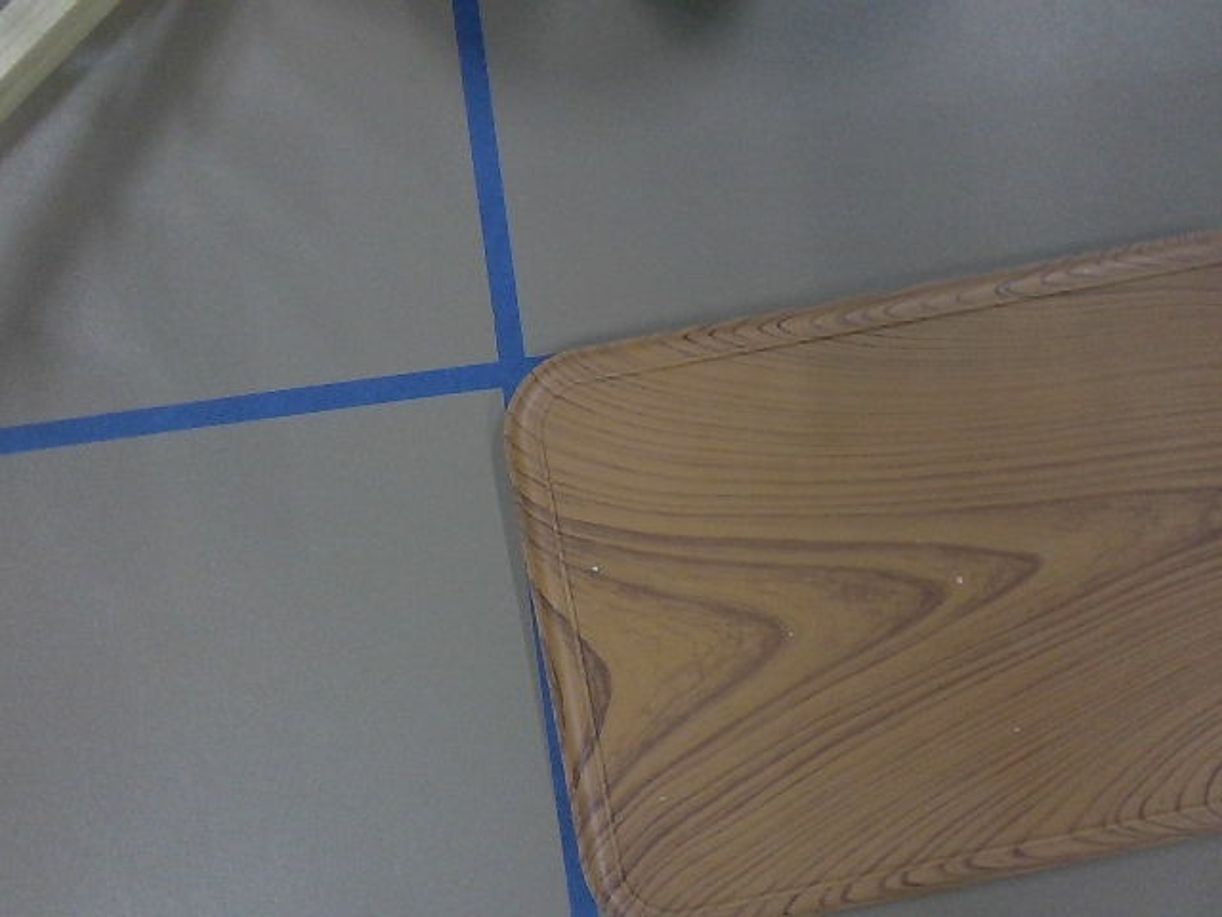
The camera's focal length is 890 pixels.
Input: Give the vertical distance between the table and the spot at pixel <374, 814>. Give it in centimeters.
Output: 0.0 centimeters
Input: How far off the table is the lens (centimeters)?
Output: 33.3 centimeters
